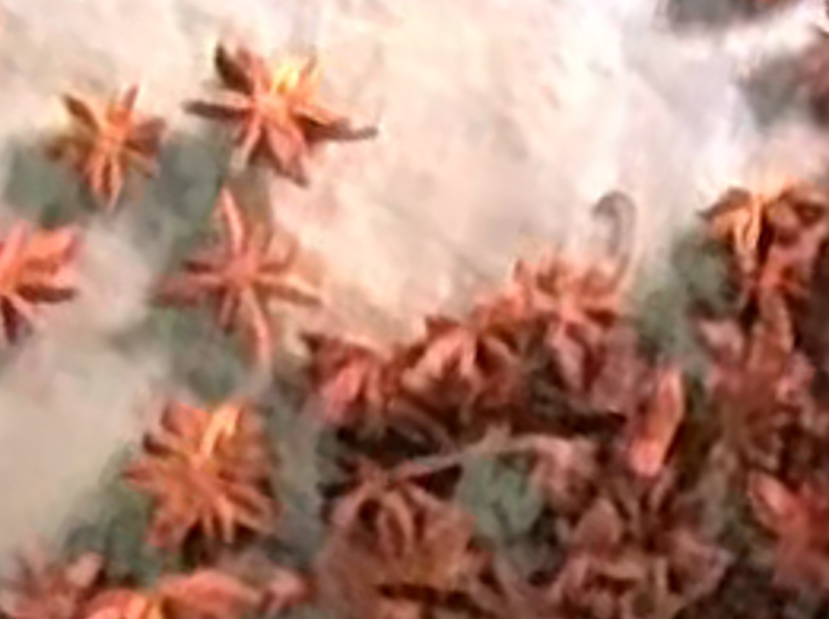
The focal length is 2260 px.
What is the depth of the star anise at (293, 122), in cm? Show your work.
Opposite edges: (188, 104), (376, 130)
True span ~ 3.5 cm
Span in the image = sqrt((376 - 188)**2 + (130 - 104)**2) = 190 px
Distance = focal length * true span / span in the image = 2260 * 3.5 / 190 = 41.6 cm
